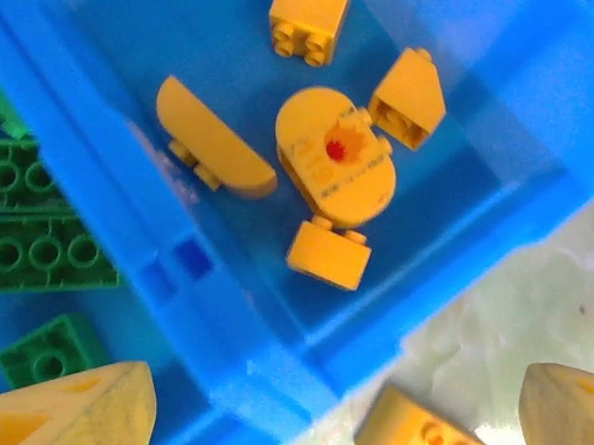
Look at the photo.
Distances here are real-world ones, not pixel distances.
As the crow flies, pixel (159, 439) to pixel (583, 443) is 0.197 m.
Seen from the camera, pixel (159, 439) lies at a depth of 0.226 m.
Pixel (581, 194) is at a depth of 0.187 m.
The estimated depth of pixel (367, 342) from the camera is 0.180 m.
Pixel (583, 443) has a depth from the camera of 0.073 m.
